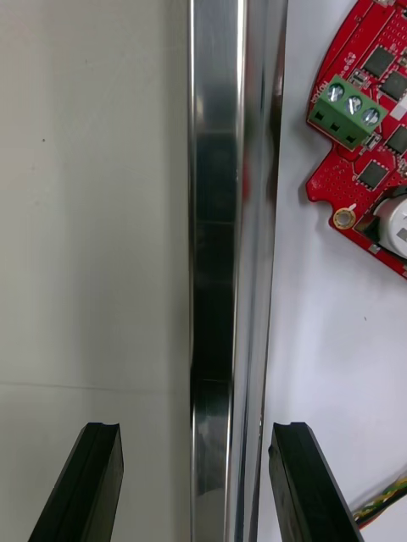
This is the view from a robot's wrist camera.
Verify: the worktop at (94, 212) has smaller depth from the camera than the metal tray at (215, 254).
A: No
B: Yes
A
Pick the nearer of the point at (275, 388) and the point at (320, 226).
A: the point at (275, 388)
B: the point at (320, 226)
B
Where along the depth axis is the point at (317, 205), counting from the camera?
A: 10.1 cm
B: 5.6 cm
A
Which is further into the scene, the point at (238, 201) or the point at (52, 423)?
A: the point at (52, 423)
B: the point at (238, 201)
A
